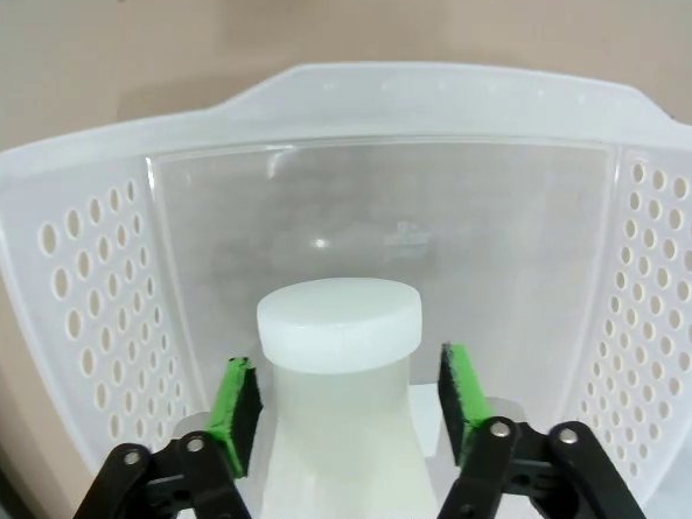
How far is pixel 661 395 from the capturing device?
130 millimetres

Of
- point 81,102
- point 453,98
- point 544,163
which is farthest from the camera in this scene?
point 544,163

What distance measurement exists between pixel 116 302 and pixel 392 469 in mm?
101

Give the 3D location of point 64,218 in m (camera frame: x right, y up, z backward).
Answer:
(-0.071, 0.011, -0.091)

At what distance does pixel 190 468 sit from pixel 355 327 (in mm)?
58

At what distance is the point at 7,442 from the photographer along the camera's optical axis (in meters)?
0.18

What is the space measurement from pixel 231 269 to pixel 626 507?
0.478ft

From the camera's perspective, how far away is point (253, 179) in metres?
0.14

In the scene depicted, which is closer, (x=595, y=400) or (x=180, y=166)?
(x=180, y=166)

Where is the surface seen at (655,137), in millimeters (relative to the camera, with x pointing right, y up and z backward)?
(73, 30, -79)

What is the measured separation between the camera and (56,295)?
8.9cm

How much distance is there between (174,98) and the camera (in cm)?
13.0

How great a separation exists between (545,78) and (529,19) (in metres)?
0.09

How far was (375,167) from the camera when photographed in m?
0.15

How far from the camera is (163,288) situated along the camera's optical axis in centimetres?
15.3

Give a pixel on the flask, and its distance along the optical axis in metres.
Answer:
(340, 325), 0.117 metres

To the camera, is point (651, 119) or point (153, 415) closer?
point (651, 119)

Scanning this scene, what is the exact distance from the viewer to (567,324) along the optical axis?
0.583 ft
